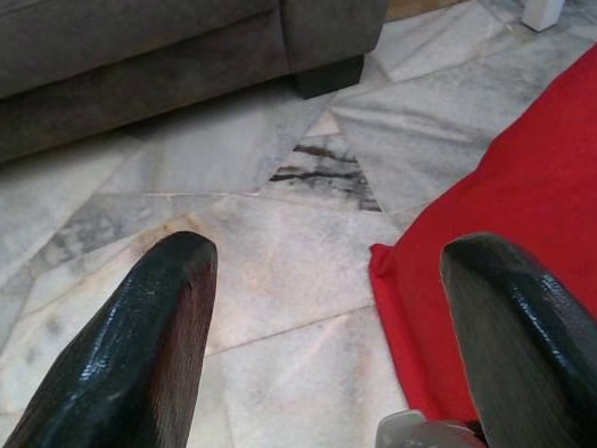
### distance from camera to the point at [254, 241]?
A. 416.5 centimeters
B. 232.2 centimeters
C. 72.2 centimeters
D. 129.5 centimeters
C

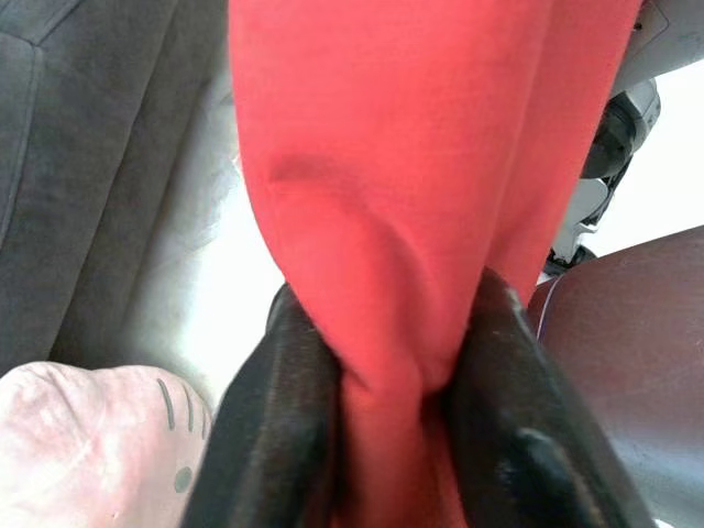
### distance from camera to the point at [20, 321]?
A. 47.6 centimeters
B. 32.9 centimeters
A

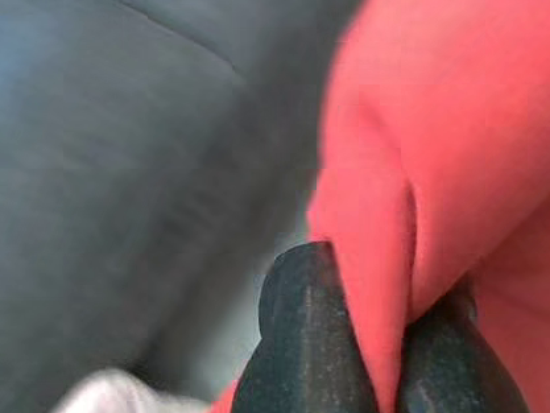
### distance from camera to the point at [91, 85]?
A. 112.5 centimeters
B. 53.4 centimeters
B

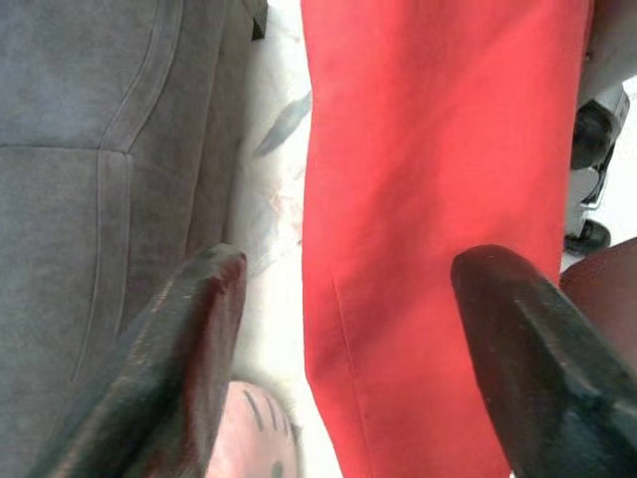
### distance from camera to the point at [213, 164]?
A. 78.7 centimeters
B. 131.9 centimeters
A

